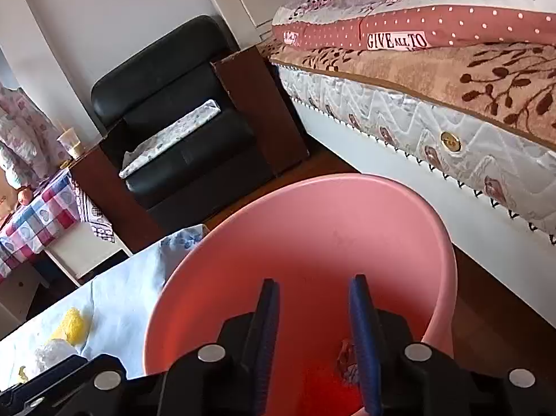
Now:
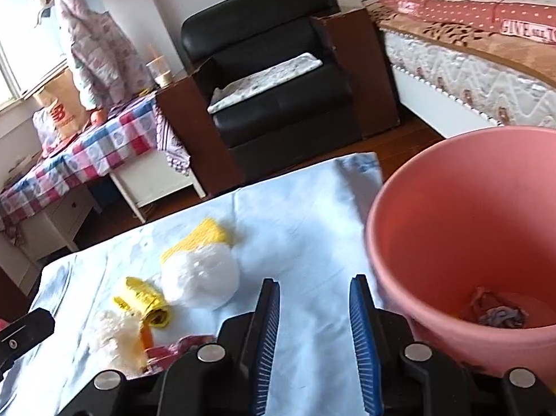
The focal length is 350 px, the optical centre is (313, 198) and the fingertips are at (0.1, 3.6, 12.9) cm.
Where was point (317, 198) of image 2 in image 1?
[144, 283]
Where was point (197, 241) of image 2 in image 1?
[62, 332]
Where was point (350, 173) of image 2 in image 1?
[172, 253]
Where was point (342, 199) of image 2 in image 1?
[156, 284]
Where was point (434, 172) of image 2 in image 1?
[238, 244]
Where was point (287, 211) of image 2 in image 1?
[126, 296]
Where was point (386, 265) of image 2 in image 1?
[164, 360]
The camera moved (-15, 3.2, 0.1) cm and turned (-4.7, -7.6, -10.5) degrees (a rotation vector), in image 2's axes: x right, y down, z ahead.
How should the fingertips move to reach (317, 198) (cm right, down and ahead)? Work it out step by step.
Same point in image 1: (144, 283)
Lens distortion: too large to triangulate
Depth by eye ≈ 36.2 cm
Right of the camera = (x − centre x) × depth / focal length = (317 − 313) × 36.2 / 350 = 0.4 cm
Down from the camera = (y − centre y) × depth / focal length = (198 − 198) × 36.2 / 350 = 0.0 cm
Offset = (right, down, depth) − fingertips = (0.4, 0.0, 36.2) − (0.1, 3.6, 12.9) = (0.3, -3.6, 23.3) cm
Between the fingers? no
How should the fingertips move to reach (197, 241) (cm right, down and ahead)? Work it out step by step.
Same point in image 1: (62, 332)
Lens distortion: too large to triangulate
Depth by eye ≈ 36.5 cm
Right of the camera ≈ -12.6 cm
Down from the camera ≈ 4.7 cm
Offset = (right, down, depth) − fingertips = (-12.6, 4.7, 36.5) − (0.1, 3.6, 12.9) = (-12.7, 1.1, 23.6) cm
Between the fingers? no
